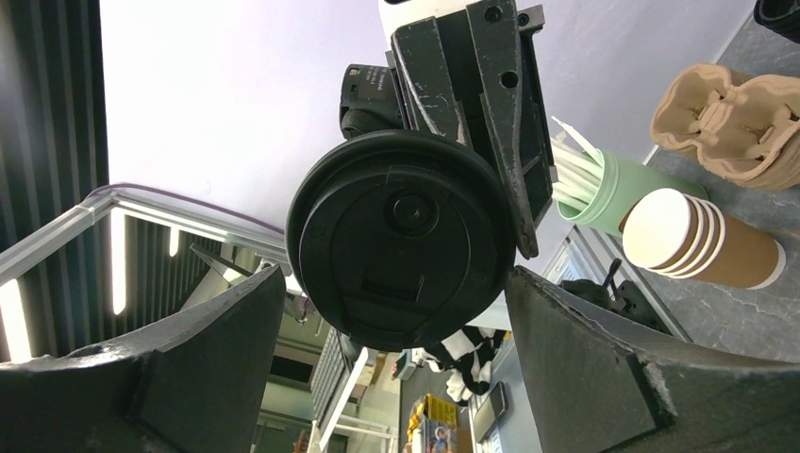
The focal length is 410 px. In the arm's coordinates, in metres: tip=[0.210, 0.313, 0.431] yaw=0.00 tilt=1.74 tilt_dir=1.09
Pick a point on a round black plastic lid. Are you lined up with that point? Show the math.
Round black plastic lid: pixel (401, 243)
Spot straight below the gripper: (393, 273)
Error right in the image ≈ 0.013 m
Error up in the image ≈ -0.001 m
Image right, in the arm's axes = (cos(yaw), sin(yaw)) = (cos(0.00), sin(0.00)) = (1.000, 0.000)
Image up, in the arm's axes = (-sin(yaw), cos(yaw)) = (0.000, 1.000)
Move = error right * image right + error up * image up = 0.013 * (1.000, 0.000) + (-0.001) * (0.000, 1.000) = (0.013, -0.001) m
Goal = tip + move = (0.210, 0.313) + (0.013, -0.001) = (0.223, 0.312) m
Length of the move = sqrt(0.013^2 + (-0.001)^2) = 0.013 m
Lined up (within 0.02 m)? 0.013 < 0.02, so yes
